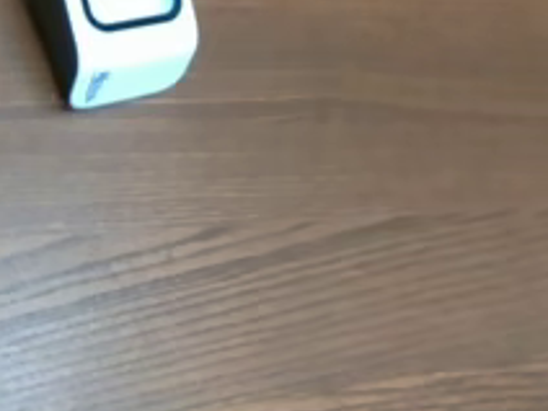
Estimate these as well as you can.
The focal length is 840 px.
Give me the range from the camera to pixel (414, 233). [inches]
~26.1 in

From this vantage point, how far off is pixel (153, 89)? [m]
~0.582 m

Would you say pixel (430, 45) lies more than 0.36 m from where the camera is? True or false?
true

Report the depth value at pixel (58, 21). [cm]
~52.6 cm

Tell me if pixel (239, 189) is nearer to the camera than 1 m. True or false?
true

